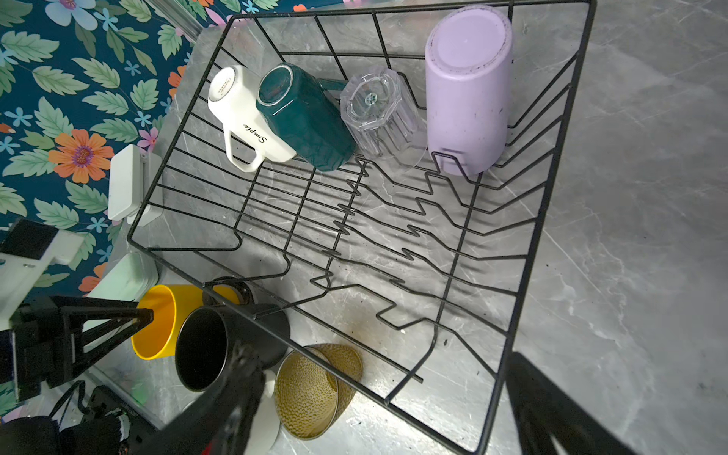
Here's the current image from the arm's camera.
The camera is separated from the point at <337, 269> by 347mm.
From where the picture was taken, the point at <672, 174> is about 247mm away.
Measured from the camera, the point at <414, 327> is 295mm away.
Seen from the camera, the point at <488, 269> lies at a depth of 283mm.
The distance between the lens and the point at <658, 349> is 221mm.
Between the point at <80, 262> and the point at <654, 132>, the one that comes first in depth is the point at <654, 132>.
